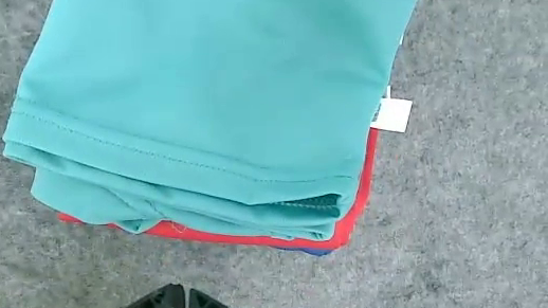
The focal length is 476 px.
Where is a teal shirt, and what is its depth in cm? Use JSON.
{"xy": [209, 106], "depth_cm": 19.3}
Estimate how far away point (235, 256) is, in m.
0.281
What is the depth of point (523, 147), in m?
0.303
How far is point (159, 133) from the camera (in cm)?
19.3
